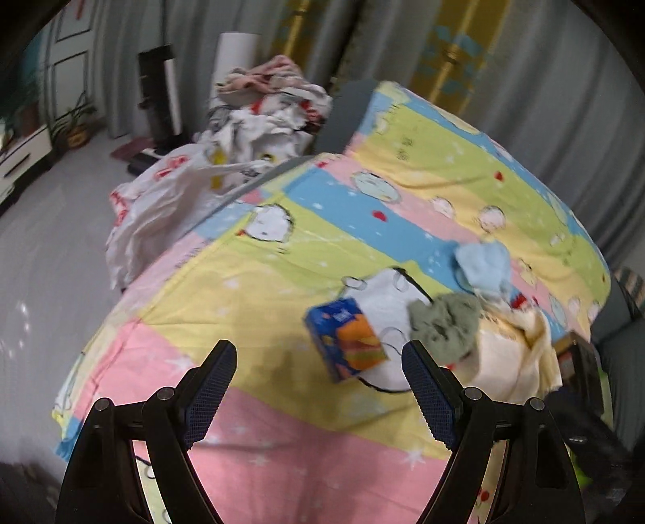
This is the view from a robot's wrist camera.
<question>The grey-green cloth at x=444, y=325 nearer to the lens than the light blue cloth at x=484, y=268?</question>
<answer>yes</answer>
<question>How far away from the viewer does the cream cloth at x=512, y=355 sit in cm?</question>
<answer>It's about 20.9 centimetres away.</answer>
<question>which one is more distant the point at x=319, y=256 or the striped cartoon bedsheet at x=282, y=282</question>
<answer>the point at x=319, y=256</answer>
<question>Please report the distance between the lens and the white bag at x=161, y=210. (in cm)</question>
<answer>The white bag at x=161, y=210 sits about 36.9 centimetres away.</answer>
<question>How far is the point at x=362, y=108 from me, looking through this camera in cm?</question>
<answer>Somewhere near 44.2 centimetres.</answer>
